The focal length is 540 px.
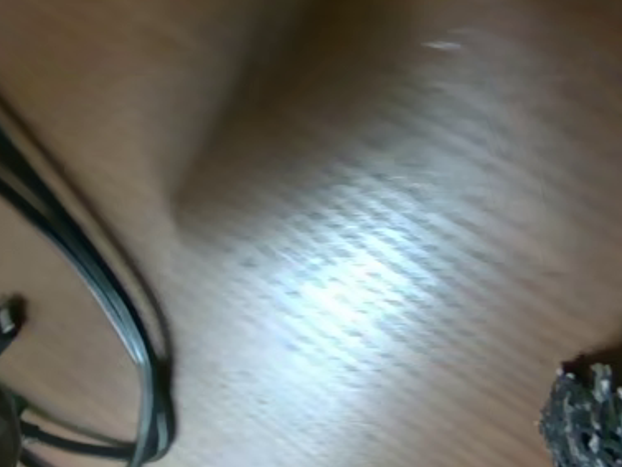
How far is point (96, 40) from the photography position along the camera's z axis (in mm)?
100

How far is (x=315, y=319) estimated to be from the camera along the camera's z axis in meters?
0.11

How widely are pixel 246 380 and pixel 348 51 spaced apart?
83 mm

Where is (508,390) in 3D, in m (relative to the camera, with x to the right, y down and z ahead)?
(0.037, 0.030, 0.103)

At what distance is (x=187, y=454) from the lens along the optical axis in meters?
0.16

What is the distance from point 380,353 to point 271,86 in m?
0.06

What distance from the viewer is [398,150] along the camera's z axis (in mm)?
89

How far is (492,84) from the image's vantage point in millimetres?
79

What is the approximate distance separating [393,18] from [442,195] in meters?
0.03

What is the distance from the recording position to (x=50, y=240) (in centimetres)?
13.4

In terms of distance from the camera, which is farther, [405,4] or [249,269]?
[249,269]

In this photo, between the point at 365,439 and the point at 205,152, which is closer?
the point at 205,152

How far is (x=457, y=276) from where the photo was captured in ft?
0.32

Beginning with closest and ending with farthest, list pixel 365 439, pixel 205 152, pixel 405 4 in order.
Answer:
1. pixel 405 4
2. pixel 205 152
3. pixel 365 439

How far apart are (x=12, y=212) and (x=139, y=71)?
2.50 inches

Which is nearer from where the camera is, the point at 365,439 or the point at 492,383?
the point at 492,383

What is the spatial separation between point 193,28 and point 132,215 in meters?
0.05

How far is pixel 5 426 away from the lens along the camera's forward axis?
0.284 ft

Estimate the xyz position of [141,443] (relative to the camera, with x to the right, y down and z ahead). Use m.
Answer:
(-0.053, 0.065, 0.161)

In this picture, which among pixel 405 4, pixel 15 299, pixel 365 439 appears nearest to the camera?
pixel 405 4

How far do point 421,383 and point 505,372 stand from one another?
0.67 inches

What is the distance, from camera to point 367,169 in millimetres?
92

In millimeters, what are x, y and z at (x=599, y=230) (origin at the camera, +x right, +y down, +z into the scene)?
(43, 0, 83)
